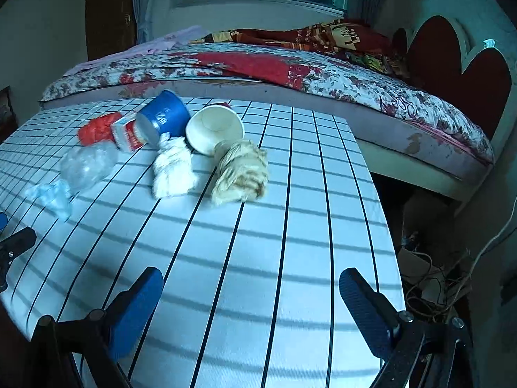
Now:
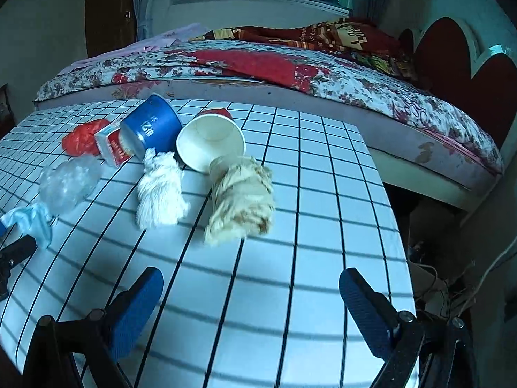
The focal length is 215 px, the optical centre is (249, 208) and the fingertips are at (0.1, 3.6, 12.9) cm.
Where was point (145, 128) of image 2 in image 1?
[159, 117]
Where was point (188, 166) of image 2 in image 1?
[196, 150]
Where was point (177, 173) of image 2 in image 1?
[188, 152]
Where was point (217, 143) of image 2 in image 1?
[219, 133]
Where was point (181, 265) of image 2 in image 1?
[191, 225]
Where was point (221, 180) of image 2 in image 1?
[224, 157]
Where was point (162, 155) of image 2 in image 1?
[175, 139]
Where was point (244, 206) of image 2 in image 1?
[243, 172]
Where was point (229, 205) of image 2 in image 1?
[231, 171]
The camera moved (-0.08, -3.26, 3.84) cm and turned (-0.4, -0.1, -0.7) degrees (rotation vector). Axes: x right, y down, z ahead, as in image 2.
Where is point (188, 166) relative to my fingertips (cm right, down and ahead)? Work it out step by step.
In image 1: (196, 150)
Lens distortion: too large to triangulate
Depth ≈ 24.6 cm
Right of the camera ≈ -7.3 cm
Down from the camera ≈ -4.9 cm
From the fingertips = (right, down, depth) - fingertips = (-7.3, -4.9, 24.6) - (0.1, 3.6, 12.9) = (-7.4, -8.5, 11.7) cm
If I closed now, would that point be between the fingertips? no
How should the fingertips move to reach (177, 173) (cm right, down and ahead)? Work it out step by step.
In image 1: (188, 152)
Lens distortion: too large to triangulate
Depth ≈ 19.1 cm
Right of the camera ≈ -6.7 cm
Down from the camera ≈ -3.3 cm
From the fingertips = (right, down, depth) - fingertips = (-6.7, -3.3, 19.1) - (0.1, 3.6, 12.9) = (-6.8, -6.9, 6.2) cm
If I closed now, would that point be between the fingertips? no
